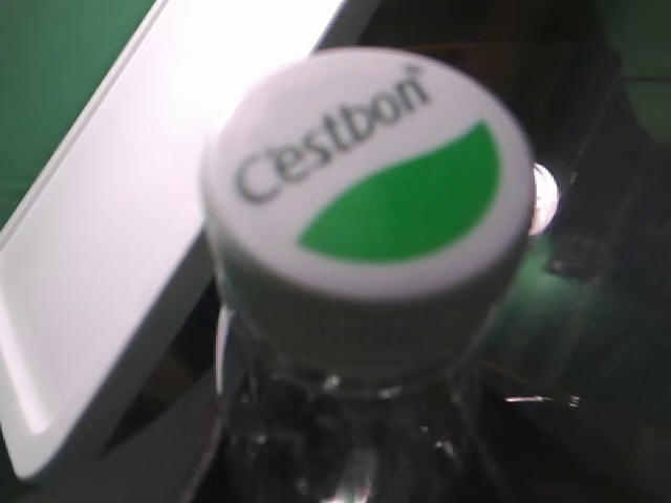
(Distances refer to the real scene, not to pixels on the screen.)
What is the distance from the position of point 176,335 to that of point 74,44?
278 mm

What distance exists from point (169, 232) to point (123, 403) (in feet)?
0.224

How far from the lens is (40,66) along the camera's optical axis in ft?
1.211

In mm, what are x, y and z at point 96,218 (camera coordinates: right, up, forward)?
(-127, 9, 277)

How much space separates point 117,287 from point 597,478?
201 mm

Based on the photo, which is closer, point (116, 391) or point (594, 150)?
point (116, 391)

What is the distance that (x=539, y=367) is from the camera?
0.360 m

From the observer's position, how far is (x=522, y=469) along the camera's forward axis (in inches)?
2.67

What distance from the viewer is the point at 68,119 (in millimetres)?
381

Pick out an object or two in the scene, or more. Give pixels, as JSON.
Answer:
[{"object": "water bottle", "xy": [367, 198]}]

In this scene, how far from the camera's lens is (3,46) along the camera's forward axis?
0.359m

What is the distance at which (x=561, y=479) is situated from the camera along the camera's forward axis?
66 millimetres

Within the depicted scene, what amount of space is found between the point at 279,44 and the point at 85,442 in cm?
17.9

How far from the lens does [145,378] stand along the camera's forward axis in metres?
0.197

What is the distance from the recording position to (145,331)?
19.3 cm

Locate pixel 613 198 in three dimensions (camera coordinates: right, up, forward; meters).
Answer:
(0.198, 0.026, 0.371)

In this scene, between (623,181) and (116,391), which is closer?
(116,391)

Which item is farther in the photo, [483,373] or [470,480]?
[483,373]
